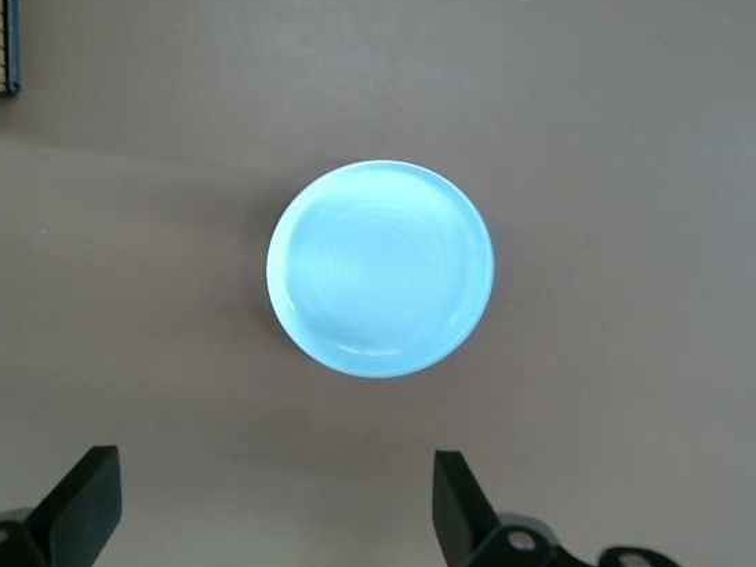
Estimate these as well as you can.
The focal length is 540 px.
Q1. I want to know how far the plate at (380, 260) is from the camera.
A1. Approximately 17.9 inches

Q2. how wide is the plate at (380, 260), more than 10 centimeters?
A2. Yes

